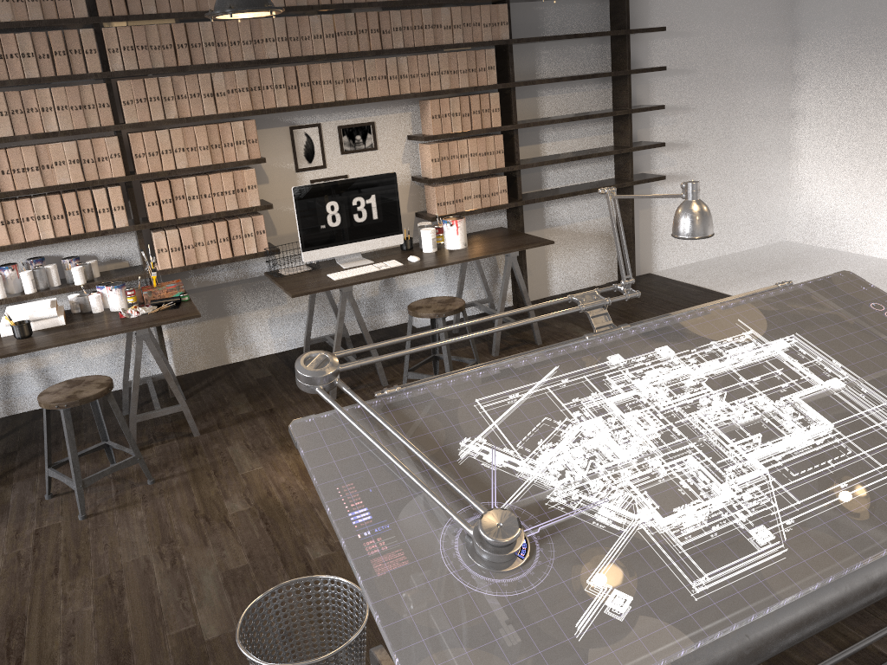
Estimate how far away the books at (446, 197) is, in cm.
514.2
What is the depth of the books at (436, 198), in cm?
512.1
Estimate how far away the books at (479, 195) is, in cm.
525.1
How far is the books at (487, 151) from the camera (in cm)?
519.8
